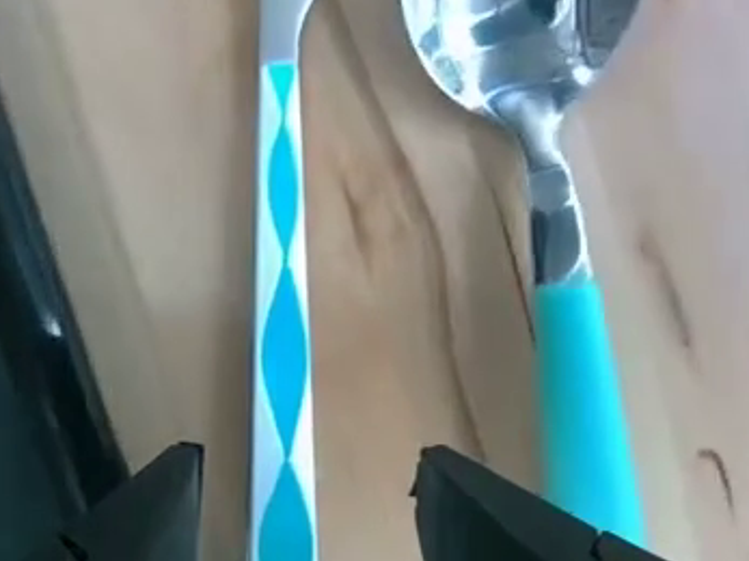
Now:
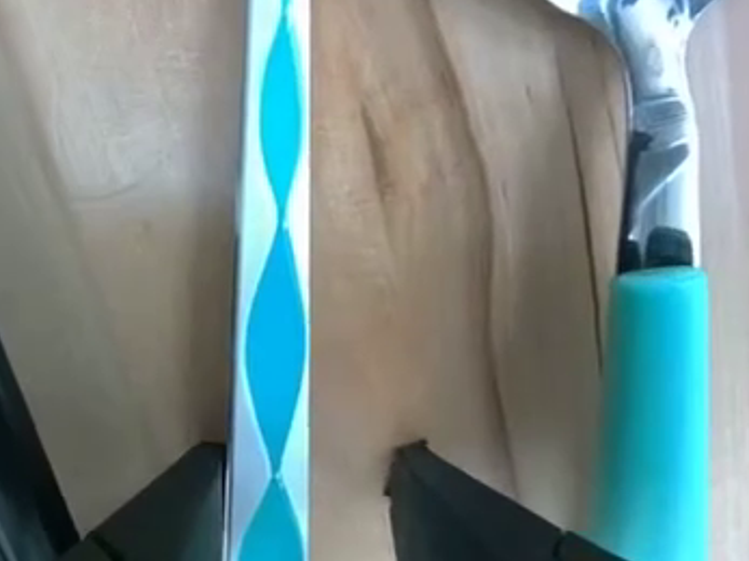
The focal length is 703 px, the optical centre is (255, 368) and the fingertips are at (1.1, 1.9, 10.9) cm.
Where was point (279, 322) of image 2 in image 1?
[287, 339]
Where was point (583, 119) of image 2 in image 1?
[501, 188]
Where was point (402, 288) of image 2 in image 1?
[380, 310]
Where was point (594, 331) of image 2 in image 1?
[529, 335]
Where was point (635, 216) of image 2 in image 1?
[544, 249]
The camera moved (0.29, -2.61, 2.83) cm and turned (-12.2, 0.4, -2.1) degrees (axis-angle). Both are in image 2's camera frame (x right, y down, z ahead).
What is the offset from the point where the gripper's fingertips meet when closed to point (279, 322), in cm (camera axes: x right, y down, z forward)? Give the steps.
In image 1: (287, 339)
Lens distortion: small
Corrected for the turn = (287, 339) rotated by (12.2, -0.4, 2.1) degrees = (287, 187)
Disparity in y = 187 - 322 = -135 px
Pixels from centre = 187 - 368 = -181 px
Depth = (focal length * move down - pixels from centre * move ahead) / disparity = (703 * (-2.61) - (-181) * 2.83) / (-135) = (-1834.83 - (-512.23)) / (-135) = -1322.6 / (-135) = 9.8 cm
Right of the camera = (x - centre x) * depth / focal length = (279 - 255) * 9.8 / 703 = 0.3 cm
Down from the camera = (y - centre y) * depth / focal length = (322 - 368) * 9.8 / 703 = -0.6 cm
Offset = (right, down, depth) - fingertips = (0.3, -0.6, 9.8) - (1.1, 1.9, 10.9) = (-0.8, -2.5, -1.1) cm
Between the fingers? no
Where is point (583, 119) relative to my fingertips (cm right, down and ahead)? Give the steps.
In image 1: (501, 188)
Lens distortion: small
Corrected for the turn = (501, 188) rotated by (12.2, -0.4, 2.1) degrees = (525, 28)
Disparity in y = 28 - 119 = -91 px
Pixels from centre = 28 - 368 = -340 px
Depth = (focal length * move down - pixels from centre * move ahead) / disparity = (703 * (-2.61) - (-340) * 2.83) / (-91) = (-1834.83 - (-962.2)) / (-91) = -872.63 / (-91) = 9.6 cm
Right of the camera = (x - centre x) * depth / focal length = (583 - 255) * 9.6 / 703 = 4.5 cm
Down from the camera = (y - centre y) * depth / focal length = (119 - 368) * 9.6 / 703 = -3.4 cm
Offset = (right, down, depth) - fingertips = (4.5, -3.4, 9.6) - (1.1, 1.9, 10.9) = (3.4, -5.3, -1.3) cm
Between the fingers? no
